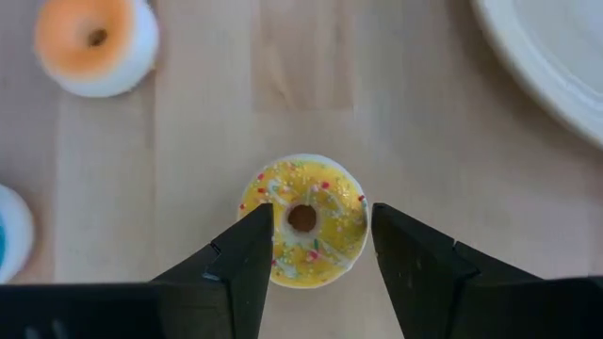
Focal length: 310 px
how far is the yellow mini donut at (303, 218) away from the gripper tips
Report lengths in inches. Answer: 0.4 inches
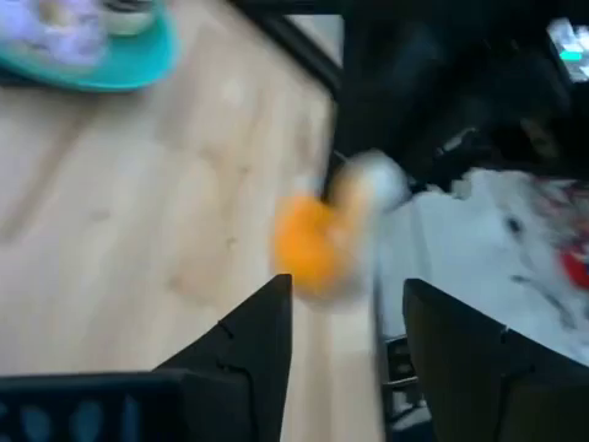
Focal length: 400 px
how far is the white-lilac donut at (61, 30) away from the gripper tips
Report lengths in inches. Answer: 10.9 inches
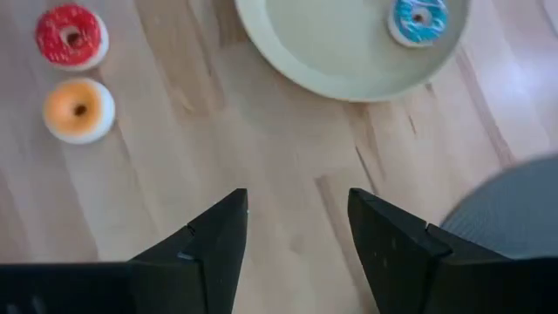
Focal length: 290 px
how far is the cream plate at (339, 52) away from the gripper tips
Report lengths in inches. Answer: 7.0 inches
